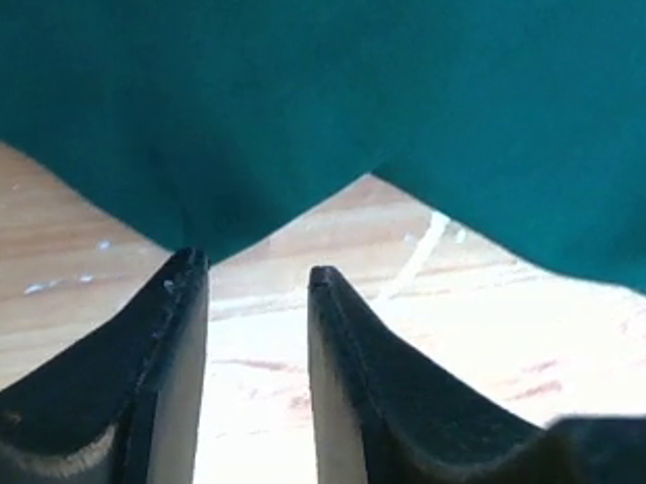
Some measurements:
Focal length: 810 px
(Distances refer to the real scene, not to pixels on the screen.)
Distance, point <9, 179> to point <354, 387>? 7.9 cm.
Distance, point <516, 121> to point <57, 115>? 9.4 cm.
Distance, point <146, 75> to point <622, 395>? 17.0 cm.
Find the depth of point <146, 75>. 13.6 cm.
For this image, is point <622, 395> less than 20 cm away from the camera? Nope.
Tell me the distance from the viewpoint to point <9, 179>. 13.7 cm.
